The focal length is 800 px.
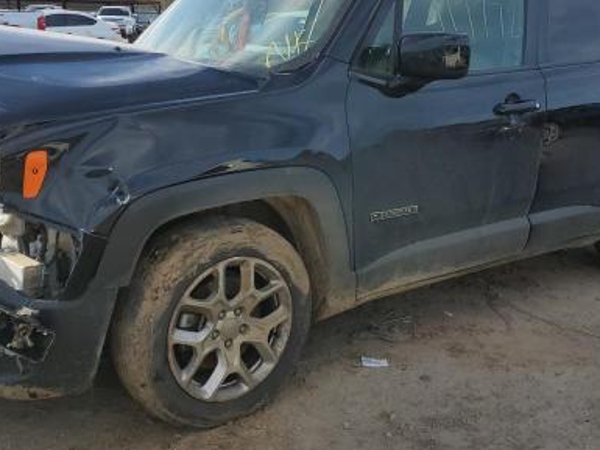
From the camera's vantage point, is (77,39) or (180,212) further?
(77,39)

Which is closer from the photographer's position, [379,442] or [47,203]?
[47,203]

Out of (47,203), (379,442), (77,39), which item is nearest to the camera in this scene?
(47,203)

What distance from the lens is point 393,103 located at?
131 inches

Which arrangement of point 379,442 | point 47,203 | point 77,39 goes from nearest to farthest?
point 47,203 → point 379,442 → point 77,39

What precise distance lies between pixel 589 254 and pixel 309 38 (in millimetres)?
2914

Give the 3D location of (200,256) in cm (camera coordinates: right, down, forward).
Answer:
(-35, 11, 284)

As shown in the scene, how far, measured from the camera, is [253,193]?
115 inches

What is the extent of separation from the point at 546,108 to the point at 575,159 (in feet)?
1.26

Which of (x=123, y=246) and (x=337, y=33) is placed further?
(x=337, y=33)

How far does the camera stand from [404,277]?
3.53 meters

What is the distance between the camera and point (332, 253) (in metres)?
3.22

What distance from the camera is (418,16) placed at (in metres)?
3.51

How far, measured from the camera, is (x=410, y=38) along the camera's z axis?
318 centimetres

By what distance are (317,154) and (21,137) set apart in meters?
1.08

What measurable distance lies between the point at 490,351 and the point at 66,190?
2237 millimetres

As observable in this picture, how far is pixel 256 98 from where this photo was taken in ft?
9.77

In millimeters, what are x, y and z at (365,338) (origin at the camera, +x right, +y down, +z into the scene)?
(322, 559, 3988)

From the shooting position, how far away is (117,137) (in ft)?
8.68

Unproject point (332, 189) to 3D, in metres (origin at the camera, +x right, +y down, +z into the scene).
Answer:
(0.13, -0.14, 3.13)

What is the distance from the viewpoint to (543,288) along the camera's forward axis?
4773 millimetres

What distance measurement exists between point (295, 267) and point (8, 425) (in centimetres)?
126

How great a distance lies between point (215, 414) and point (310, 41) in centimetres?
153
